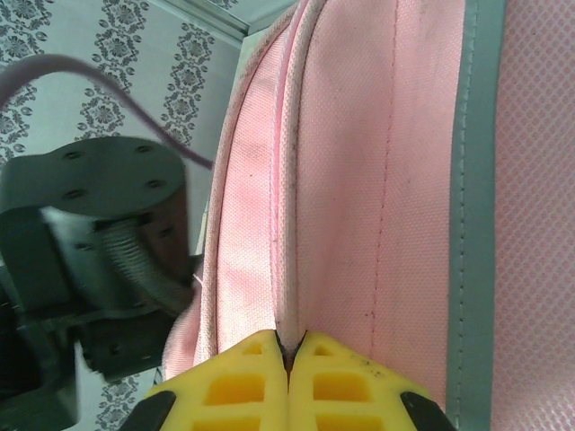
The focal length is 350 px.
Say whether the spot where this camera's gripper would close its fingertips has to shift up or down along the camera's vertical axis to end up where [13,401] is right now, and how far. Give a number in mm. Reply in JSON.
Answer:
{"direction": "down", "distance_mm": 39}

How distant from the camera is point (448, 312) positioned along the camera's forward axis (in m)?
0.10

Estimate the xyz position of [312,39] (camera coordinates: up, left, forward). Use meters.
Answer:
(0.055, -0.007, 0.106)

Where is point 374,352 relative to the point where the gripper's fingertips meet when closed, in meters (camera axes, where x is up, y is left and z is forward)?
(-0.003, -0.024, 0.008)

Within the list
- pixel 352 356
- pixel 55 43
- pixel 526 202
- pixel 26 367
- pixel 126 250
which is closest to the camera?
pixel 352 356

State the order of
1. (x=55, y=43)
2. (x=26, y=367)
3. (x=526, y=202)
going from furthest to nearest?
1. (x=55, y=43)
2. (x=26, y=367)
3. (x=526, y=202)

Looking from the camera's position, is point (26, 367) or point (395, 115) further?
point (26, 367)

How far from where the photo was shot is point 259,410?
0.06 metres

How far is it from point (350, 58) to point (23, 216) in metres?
0.12

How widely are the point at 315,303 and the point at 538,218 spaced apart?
65mm

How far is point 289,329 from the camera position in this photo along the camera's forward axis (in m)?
0.09

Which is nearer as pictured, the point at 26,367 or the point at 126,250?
the point at 126,250

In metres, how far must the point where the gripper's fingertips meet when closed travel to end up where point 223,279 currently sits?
0.04

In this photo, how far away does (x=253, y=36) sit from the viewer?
66.2cm

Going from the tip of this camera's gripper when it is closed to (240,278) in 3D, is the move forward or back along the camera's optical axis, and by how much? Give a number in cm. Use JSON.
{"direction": "forward", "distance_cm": 2.2}

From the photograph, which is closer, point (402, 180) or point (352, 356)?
point (352, 356)

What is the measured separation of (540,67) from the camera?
97 millimetres

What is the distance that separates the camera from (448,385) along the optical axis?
93 millimetres

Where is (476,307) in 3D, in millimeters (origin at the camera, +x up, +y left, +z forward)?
(-24, -50, 94)

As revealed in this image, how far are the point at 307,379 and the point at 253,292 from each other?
4.5 cm

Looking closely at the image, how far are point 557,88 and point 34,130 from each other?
686 millimetres

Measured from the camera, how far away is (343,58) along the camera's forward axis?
11.0 cm

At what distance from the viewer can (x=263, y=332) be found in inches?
3.51

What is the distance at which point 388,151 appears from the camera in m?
0.11

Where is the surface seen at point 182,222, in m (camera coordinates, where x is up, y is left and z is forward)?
(-0.001, 0.042, 0.141)

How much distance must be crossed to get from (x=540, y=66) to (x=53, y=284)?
0.18 metres

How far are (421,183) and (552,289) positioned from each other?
0.143 feet
